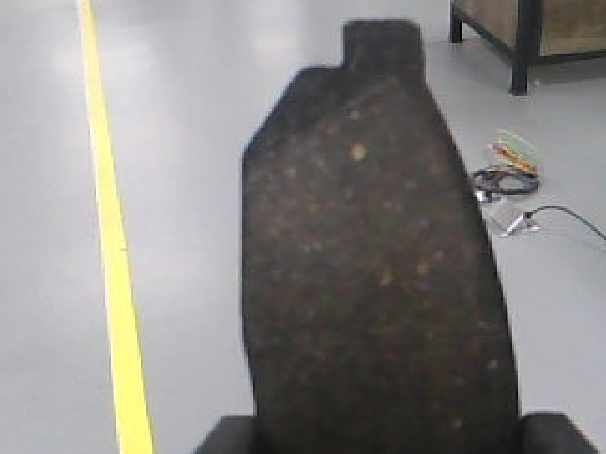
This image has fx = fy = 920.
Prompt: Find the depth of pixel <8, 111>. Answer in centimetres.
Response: 303.9 centimetres.

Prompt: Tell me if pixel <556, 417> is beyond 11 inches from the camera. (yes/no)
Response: No.

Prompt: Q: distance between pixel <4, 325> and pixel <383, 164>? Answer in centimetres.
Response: 192.2 centimetres.

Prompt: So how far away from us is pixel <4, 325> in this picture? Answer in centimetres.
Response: 196.0 centimetres.

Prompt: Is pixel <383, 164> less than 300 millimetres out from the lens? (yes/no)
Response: Yes.

